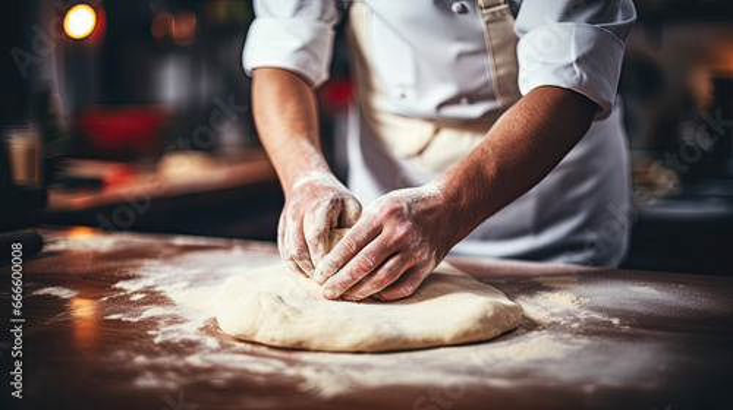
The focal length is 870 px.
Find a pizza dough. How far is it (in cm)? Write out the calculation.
Position in the image: (367, 319)
Edge pixels: (214, 308), (519, 317)
Size in pixels = sqrt((519 - 214)^2 + (317 - 308)^2) = 305 px
Physical size ≈ 34.0 cm
Distance from the camera = focal length * physical size / size in pixels = 870 * 34.0 / 305 = 97.0 cm
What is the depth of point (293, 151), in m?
1.25
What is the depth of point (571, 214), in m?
1.43
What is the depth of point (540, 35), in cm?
113.7
